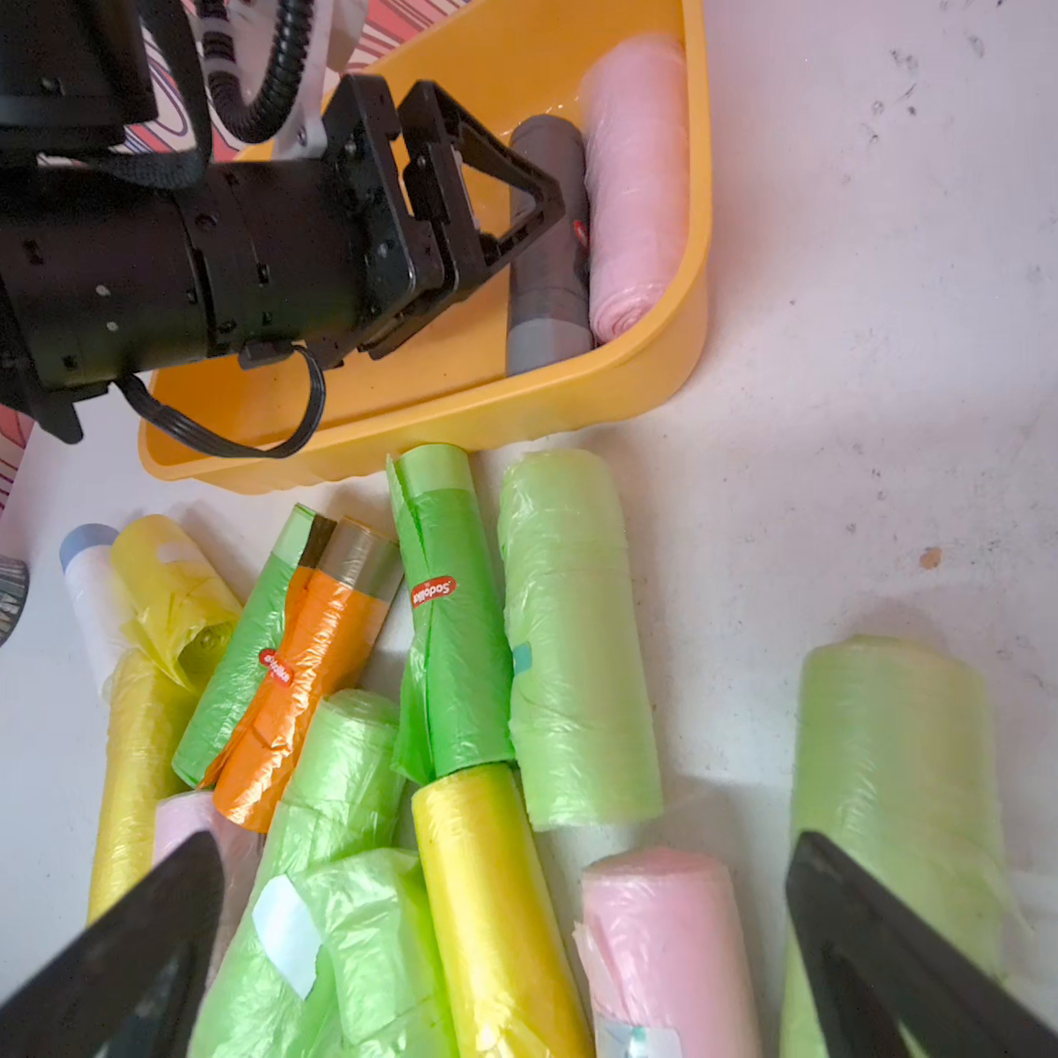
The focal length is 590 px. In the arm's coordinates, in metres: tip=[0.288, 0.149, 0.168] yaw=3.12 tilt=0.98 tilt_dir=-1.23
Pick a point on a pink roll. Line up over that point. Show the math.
Pink roll: at (658, 935)
Spot straight below the gripper: (702, 840)
Error right in the image ~ -0.008 m
Error up in the image ~ -0.023 m
Image right, in the arm's axes = (cos(yaw), sin(yaw)) = (cos(3.12), sin(3.12)) = (-1.000, 0.022)
Image up, in the arm's axes = (-sin(yaw), cos(yaw)) = (-0.022, -1.000)
Move = error right * image right + error up * image up = -0.008 * (-1.000, 0.022) + (-0.023) * (-0.022, -1.000) = (0.009, 0.023) m
Target = tip + move = (0.288, 0.149) + (0.009, 0.023) = (0.297, 0.172) m
Distance to move = sqrt(0.009**2 + 0.023**2) = 0.025 m
Lined up before the move (within 0.02 m)? 0.025 >= 0.02, so no
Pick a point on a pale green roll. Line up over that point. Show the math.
Pale green roll: at (893, 733)
Spot straight below the gripper: (702, 840)
Error right in the image ~ 0.065 m
Error up in the image ~ 0.028 m
Image right, in the arm's axes = (cos(yaw), sin(yaw)) = (cos(3.12), sin(3.12)) = (-1.000, 0.022)
Image up, in the arm's axes = (-sin(yaw), cos(yaw)) = (-0.022, -1.000)
Move = error right * image right + error up * image up = 0.065 * (-1.000, 0.022) + 0.028 * (-0.022, -1.000) = (-0.066, -0.027) m
Target = tip + move = (0.288, 0.149) + (-0.066, -0.027) = (0.222, 0.122) m
Distance to move = sqrt((-0.066)**2 + (-0.027)**2) = 0.071 m
Lined up before the move (within 0.02 m)? 0.071 >= 0.02, so no
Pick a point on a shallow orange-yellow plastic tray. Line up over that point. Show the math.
Shallow orange-yellow plastic tray: at (510, 53)
Spot straight below the gripper: (702, 840)
Error right in the image ~ -0.046 m
Error up in the image ~ 0.393 m
Image right, in the arm's axes = (cos(yaw), sin(yaw)) = (cos(3.12), sin(3.12)) = (-1.000, 0.022)
Image up, in the arm's axes = (-sin(yaw), cos(yaw)) = (-0.022, -1.000)
Move = error right * image right + error up * image up = -0.046 * (-1.000, 0.022) + 0.393 * (-0.022, -1.000) = (0.037, -0.394) m
Target = tip + move = (0.288, 0.149) + (0.037, -0.394) = (0.325, -0.245) m
Distance to move = sqrt(0.037**2 + (-0.394)**2) = 0.396 m
Lined up before the move (within 0.02 m)? 0.396 >= 0.02, so no
